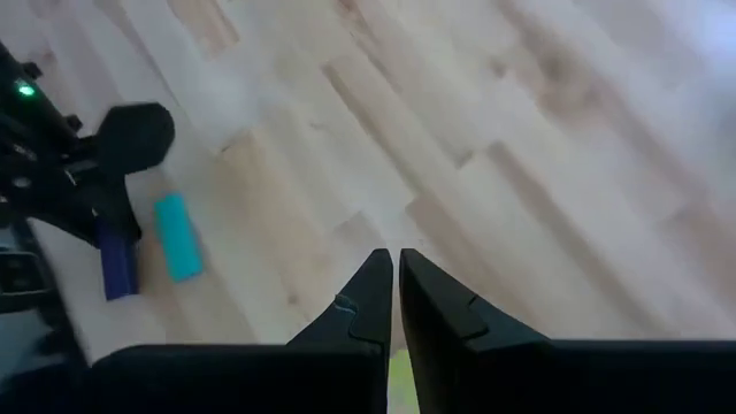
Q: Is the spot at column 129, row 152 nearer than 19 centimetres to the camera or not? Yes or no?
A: No.
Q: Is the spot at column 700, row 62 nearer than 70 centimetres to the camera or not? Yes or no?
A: Yes.
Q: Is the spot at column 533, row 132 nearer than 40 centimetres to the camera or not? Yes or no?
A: Yes.
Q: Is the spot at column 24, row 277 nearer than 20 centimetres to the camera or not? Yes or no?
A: No.
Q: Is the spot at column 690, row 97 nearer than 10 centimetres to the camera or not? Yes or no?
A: No.
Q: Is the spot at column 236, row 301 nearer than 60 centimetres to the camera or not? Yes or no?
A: Yes.
